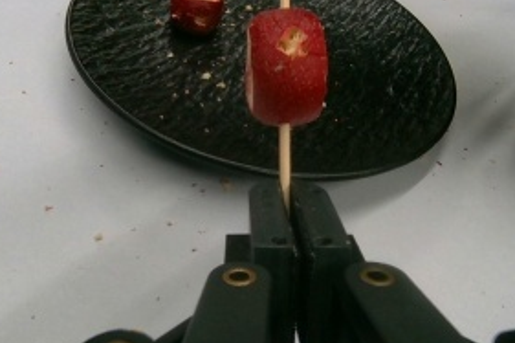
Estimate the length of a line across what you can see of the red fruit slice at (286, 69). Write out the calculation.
Actual size ≈ 2.3 cm
Endpoints: (286, 10), (286, 121)
Size in pixels = 121 − 10 = 111 px
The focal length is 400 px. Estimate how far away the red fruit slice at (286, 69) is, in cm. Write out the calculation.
Depth = focal length × actual size ÷ size in pixels = 400 × 2.3 ÷ 111 = 8.3 cm
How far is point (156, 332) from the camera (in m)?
0.133
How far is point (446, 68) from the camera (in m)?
0.224
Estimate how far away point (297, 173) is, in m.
0.155
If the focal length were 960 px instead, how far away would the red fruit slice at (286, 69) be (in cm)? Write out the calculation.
Depth = focal length × actual size ÷ size in pixels = 960 × 2.3 ÷ 111 = 19.9 cm
